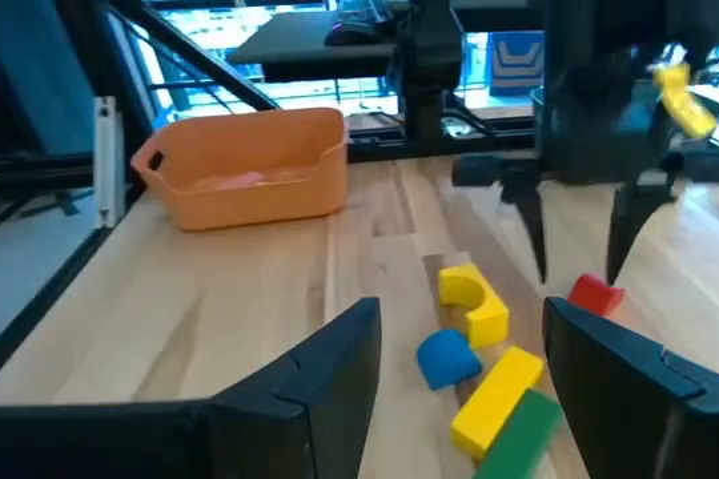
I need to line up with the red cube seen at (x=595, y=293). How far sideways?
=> 4.7 inches right to line up with the red cube seen at (x=595, y=293).
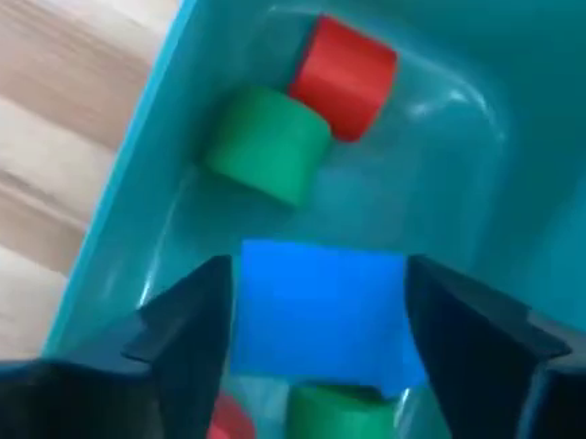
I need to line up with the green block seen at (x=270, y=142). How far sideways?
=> 0.6 inches left to line up with the green block seen at (x=270, y=142).
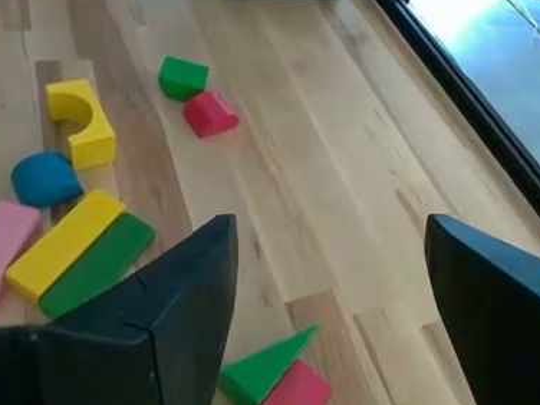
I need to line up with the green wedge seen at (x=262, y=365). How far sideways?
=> 1.1 inches left to line up with the green wedge seen at (x=262, y=365).
